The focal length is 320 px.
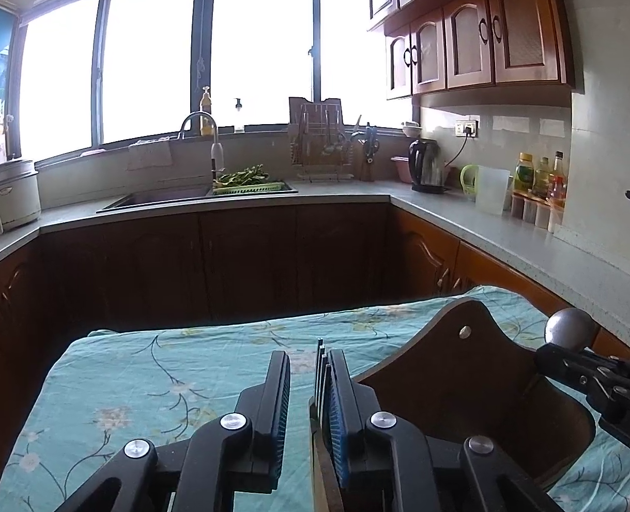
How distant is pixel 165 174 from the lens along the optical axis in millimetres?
1482

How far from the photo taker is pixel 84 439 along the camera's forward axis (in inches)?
8.62

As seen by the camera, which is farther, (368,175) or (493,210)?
(368,175)

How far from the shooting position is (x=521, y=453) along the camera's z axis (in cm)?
13.9

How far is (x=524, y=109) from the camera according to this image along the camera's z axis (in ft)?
3.375

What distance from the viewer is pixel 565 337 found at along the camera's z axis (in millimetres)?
143

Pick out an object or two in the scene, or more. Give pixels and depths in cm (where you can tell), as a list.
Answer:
- dark wooden utensil holder (472, 390): 14.2 cm
- sink (162, 196)

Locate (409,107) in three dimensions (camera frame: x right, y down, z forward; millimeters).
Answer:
(606, -964, 1834)

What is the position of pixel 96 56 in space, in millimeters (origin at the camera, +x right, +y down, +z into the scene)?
(-1286, -1239, 1288)

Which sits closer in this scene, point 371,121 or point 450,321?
point 450,321

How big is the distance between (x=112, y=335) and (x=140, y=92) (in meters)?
1.688

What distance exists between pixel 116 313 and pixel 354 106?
5.563ft

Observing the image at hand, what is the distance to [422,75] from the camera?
4.267 ft

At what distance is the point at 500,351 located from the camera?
0.142 metres

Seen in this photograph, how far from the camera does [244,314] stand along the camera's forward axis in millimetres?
1248

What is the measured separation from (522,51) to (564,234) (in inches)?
23.44

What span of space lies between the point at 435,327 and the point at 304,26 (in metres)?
2.006

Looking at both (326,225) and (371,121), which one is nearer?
(326,225)
